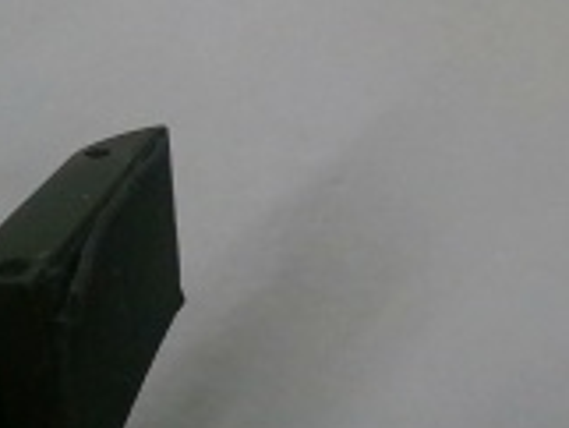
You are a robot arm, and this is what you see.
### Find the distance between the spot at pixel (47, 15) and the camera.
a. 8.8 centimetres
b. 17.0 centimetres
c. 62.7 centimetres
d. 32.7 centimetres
b

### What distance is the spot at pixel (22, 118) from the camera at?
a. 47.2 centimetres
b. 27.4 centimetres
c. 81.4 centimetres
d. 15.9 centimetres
d

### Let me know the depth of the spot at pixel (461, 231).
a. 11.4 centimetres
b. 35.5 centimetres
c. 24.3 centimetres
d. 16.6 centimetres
d

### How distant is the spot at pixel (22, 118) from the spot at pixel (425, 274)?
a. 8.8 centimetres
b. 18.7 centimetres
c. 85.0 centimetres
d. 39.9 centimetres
a

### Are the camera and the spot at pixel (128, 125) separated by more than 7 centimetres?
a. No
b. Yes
b

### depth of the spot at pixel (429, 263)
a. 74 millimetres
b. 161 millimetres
b

